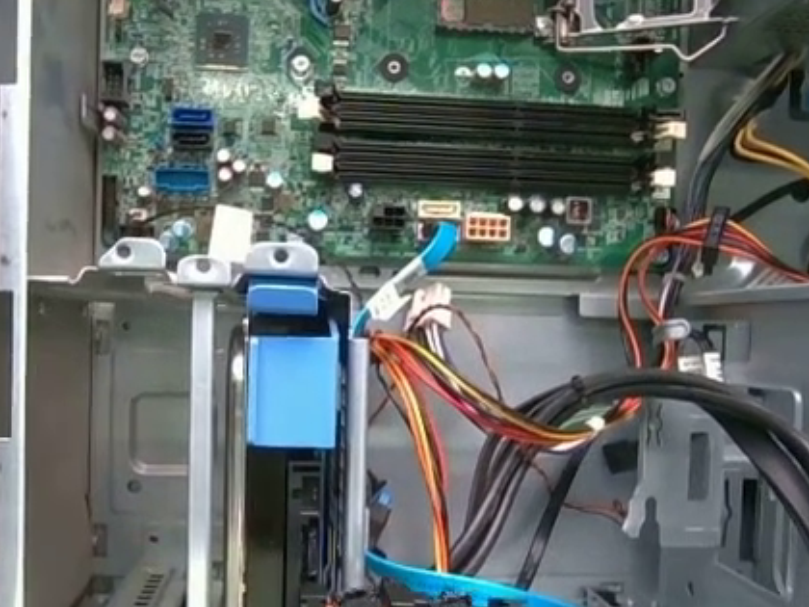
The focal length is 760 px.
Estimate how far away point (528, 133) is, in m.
0.318
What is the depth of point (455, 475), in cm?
33.5
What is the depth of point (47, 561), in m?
0.251
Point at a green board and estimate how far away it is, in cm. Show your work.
Pixel: (208, 31)
Opposite edges: (103, 77), (677, 77)
Size in the image = 677 - 103 = 574 px
Real size: about 24.2 cm
Depth = focal length * real size / size in the image = 760 * 24.2 / 574 = 32.0 cm
